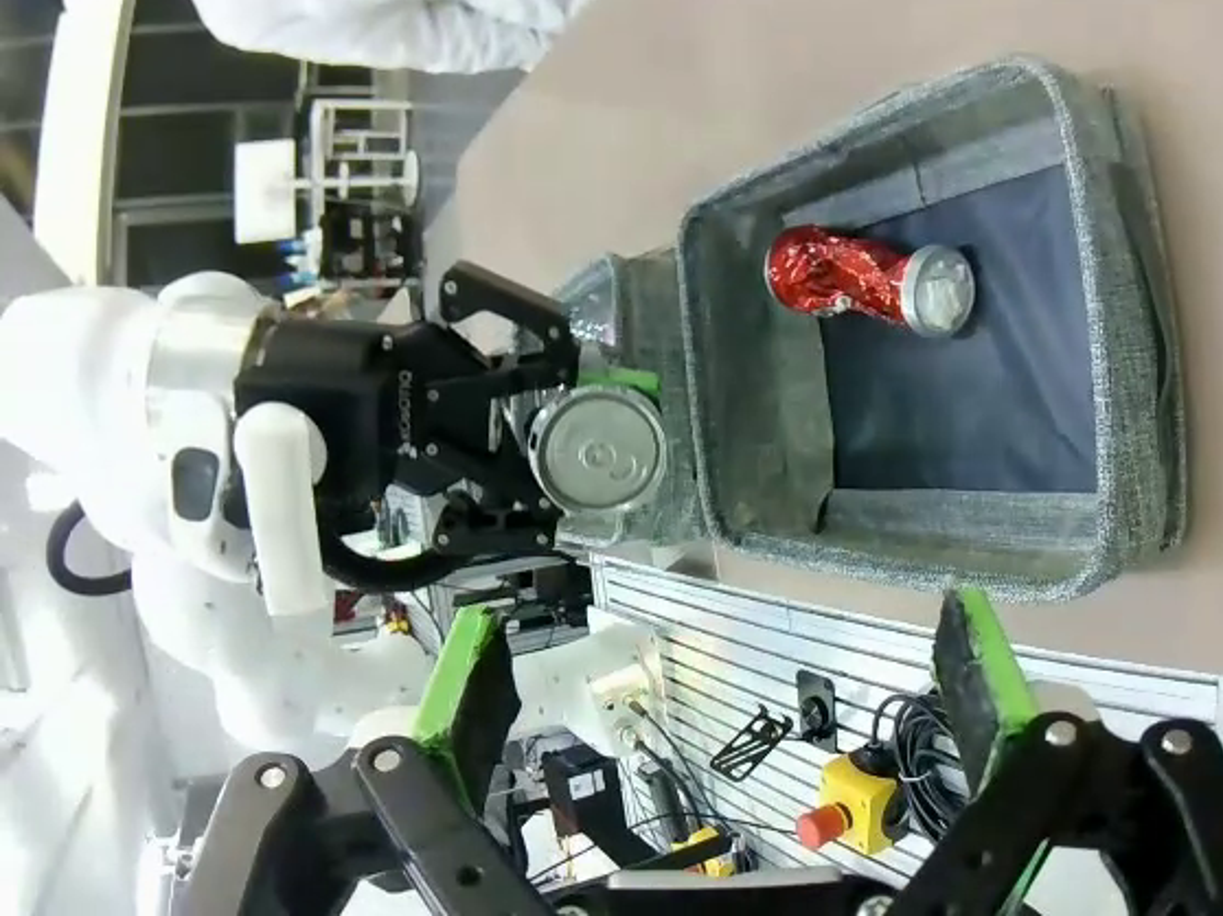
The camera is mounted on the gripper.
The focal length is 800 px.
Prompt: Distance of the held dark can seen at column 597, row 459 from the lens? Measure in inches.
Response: 13.3

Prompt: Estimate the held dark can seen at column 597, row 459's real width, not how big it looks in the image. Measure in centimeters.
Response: 6.0

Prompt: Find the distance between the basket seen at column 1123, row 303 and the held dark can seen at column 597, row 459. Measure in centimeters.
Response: 22.6

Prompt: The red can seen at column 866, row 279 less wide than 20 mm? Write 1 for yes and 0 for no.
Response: 0

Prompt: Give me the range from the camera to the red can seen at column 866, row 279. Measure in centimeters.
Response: 41.7

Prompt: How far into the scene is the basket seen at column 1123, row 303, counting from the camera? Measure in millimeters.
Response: 283

